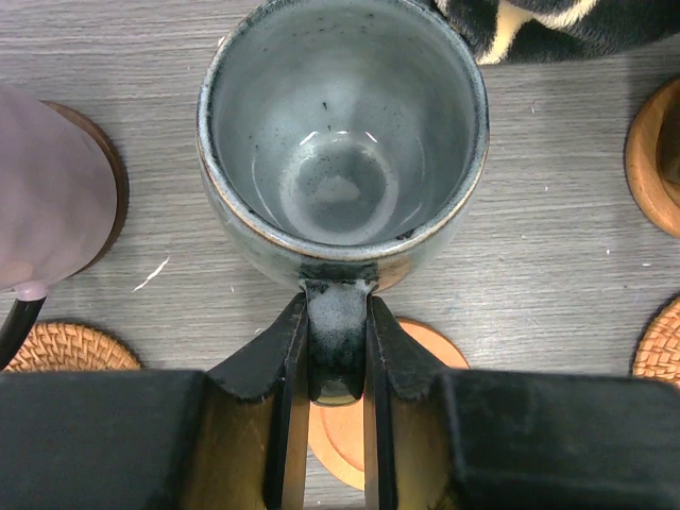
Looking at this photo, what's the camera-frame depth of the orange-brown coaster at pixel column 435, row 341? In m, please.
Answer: About 0.207 meters
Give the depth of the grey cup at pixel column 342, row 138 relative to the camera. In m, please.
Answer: About 0.151 meters
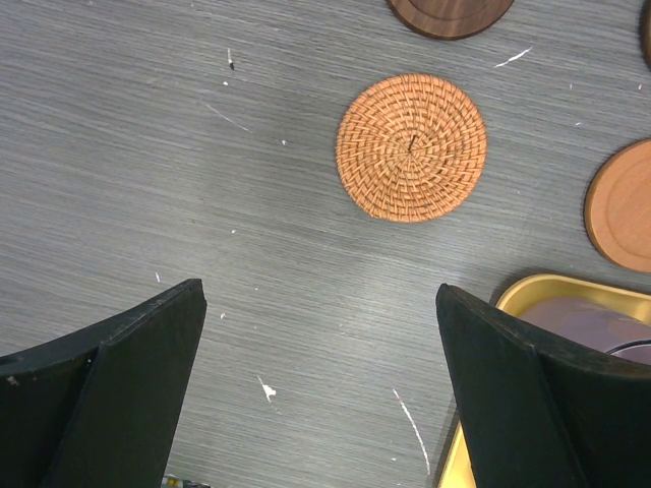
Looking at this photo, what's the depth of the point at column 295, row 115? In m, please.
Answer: About 0.270 meters
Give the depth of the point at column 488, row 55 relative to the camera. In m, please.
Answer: About 0.256 meters
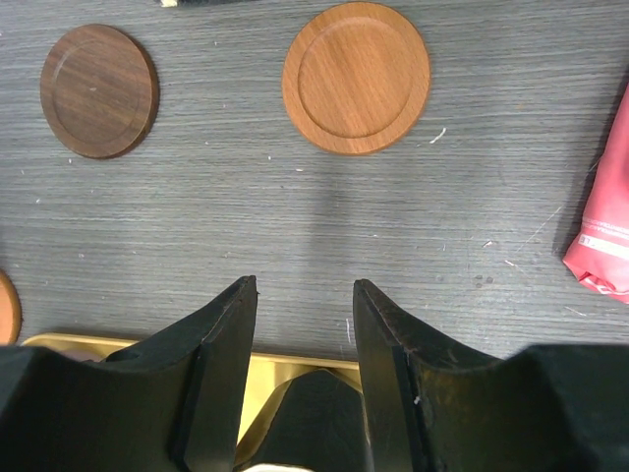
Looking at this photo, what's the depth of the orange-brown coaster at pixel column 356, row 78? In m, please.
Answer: About 0.233 meters
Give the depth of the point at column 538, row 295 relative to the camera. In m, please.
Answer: About 0.234 meters
